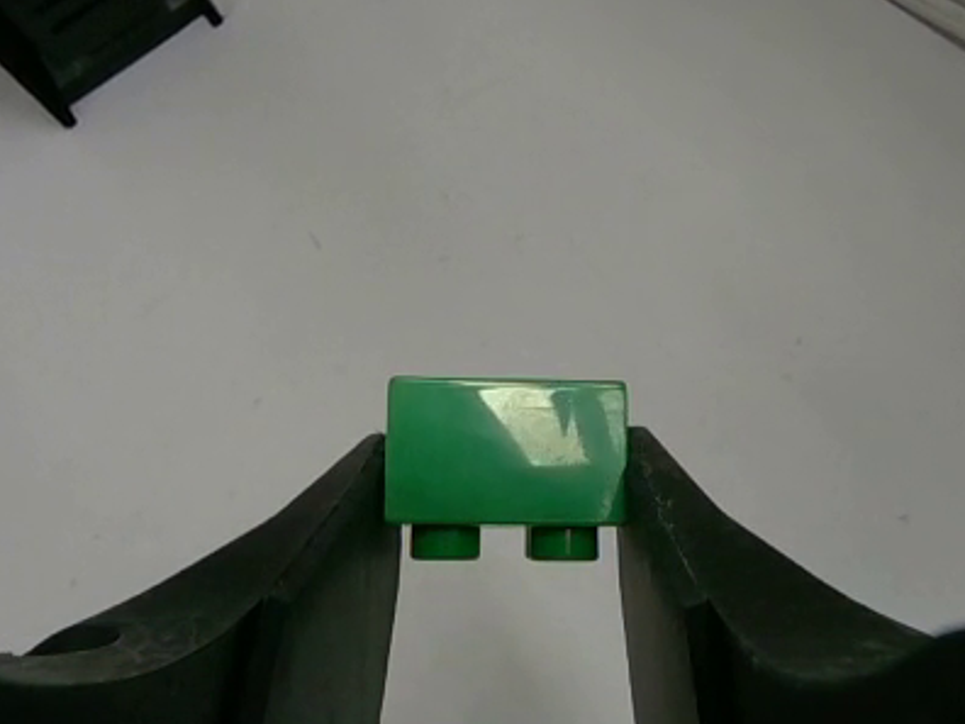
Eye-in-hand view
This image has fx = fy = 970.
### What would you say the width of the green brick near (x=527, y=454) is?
Roughly 0.7 in

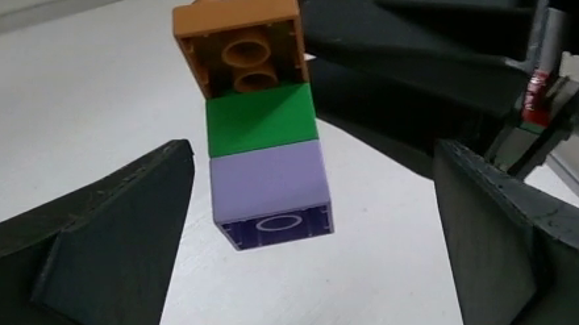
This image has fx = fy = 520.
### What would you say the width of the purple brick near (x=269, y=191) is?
Roughly 1.2 in

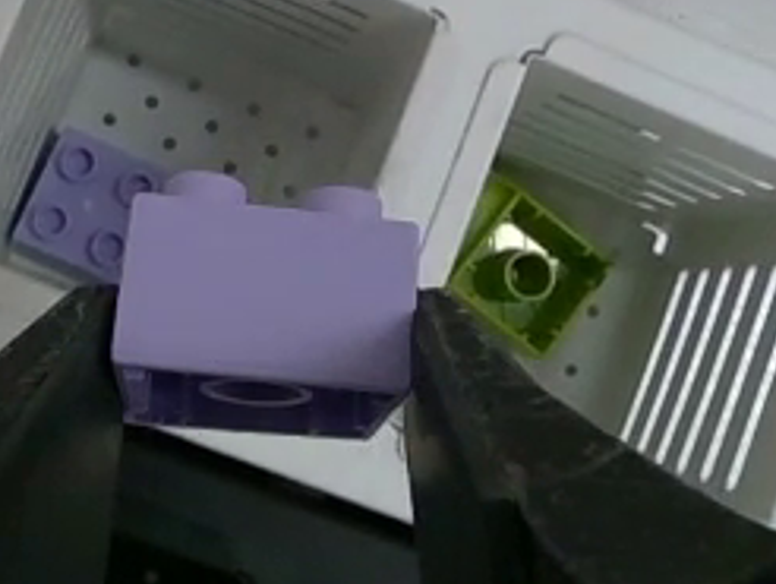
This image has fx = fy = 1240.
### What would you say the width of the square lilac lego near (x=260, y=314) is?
Roughly 1.2 in

